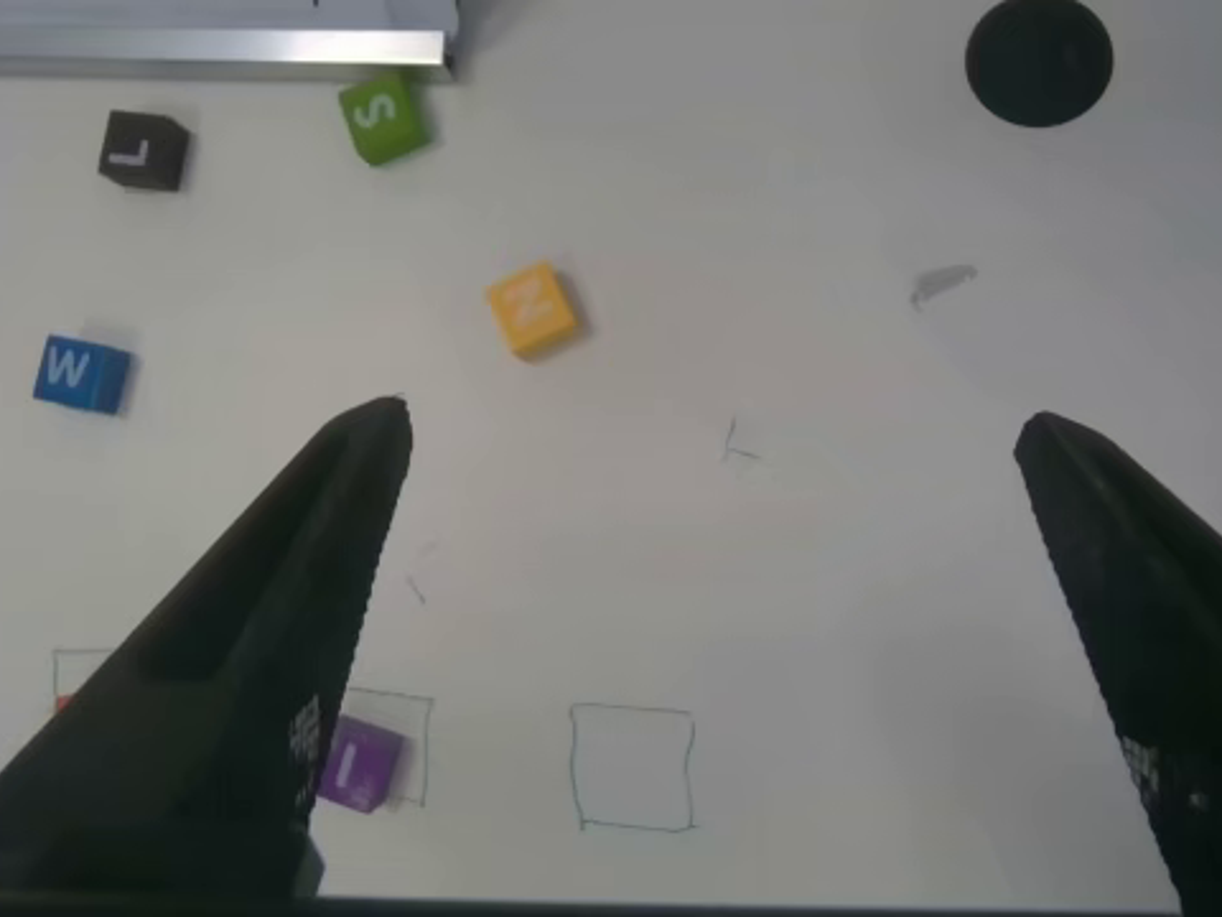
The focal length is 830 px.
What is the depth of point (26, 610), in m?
0.36
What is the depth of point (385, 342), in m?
0.36
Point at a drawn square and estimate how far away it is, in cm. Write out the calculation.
Pixel: (635, 742)
Opposite edges: (571, 767), (688, 767)
Size in the image = 688 - 571 = 117 px
Real size ≈ 4.7 cm
Depth = focal length × real size / size in the image = 830 × 4.7 / 117 = 33.3 cm
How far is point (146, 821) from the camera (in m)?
0.06
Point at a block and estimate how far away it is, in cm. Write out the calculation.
Pixel: (141, 151)
Opposite edges: (138, 186), (151, 116)
Size in the image = √((151 - 138)² + (186 - 116)²) = 71 px
Real size ≈ 3.1 cm
Depth = focal length × real size / size in the image = 830 × 3.1 / 71 = 36.2 cm
